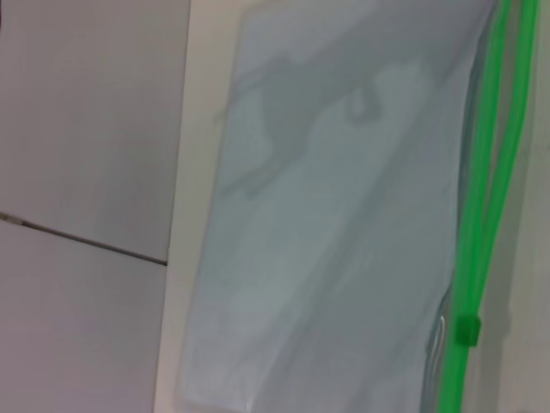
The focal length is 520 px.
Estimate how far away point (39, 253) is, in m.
0.361
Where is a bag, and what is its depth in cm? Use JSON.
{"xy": [344, 215], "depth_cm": 33.0}
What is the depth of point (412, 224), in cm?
29.4
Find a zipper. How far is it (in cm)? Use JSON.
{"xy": [481, 215], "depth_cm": 26.8}
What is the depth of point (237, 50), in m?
0.468
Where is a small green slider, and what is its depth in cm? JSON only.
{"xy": [466, 329], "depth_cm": 25.7}
